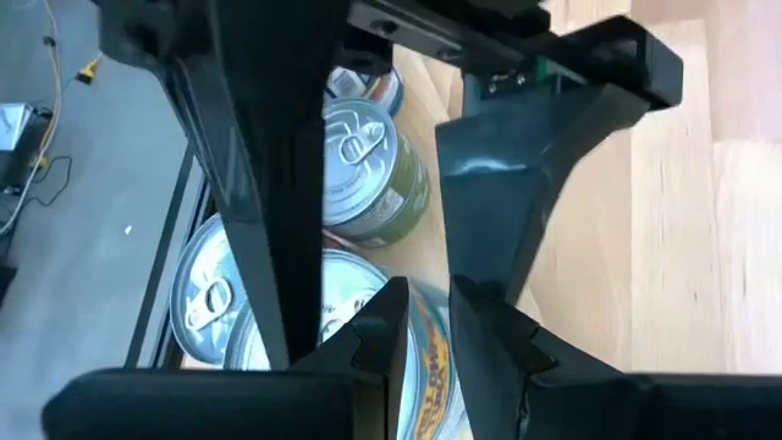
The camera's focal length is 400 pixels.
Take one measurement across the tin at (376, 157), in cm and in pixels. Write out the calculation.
Physical span ≈ 9.1 cm
Edges: (376, 105), (376, 246)
Span in pixels = 246 - 105 = 141 px
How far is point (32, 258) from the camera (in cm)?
209.1
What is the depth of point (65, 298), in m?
1.888
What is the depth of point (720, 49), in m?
0.273
